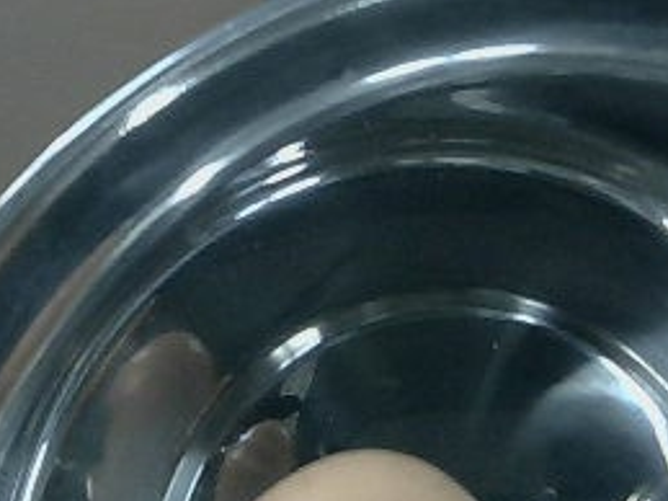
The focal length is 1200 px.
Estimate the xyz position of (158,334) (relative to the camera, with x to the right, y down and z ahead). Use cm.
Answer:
(-3.3, 1.6, 22.3)

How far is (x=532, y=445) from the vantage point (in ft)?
0.88

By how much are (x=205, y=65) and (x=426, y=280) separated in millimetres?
99

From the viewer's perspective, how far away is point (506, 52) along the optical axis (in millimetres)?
187

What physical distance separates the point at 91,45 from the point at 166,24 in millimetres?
20

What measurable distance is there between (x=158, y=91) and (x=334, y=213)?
7.4cm

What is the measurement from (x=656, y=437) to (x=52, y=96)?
6.41 inches

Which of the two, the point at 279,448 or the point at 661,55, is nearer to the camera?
the point at 661,55

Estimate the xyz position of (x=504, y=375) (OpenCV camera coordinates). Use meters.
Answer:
(0.037, 0.027, 0.266)

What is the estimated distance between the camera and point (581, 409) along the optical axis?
0.888 ft

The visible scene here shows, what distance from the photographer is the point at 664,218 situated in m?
0.25

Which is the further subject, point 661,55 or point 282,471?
point 282,471

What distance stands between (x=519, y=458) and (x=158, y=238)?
11.7 cm

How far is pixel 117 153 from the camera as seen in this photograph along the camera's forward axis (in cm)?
16.9

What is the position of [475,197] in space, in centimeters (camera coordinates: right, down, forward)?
(2.9, -1.1, 24.5)

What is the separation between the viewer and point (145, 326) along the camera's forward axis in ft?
0.72

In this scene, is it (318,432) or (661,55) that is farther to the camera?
(318,432)

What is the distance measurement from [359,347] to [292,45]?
0.313 feet

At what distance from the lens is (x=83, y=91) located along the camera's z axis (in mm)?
294

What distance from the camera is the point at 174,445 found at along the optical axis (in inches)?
8.93

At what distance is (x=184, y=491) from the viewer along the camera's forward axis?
227mm
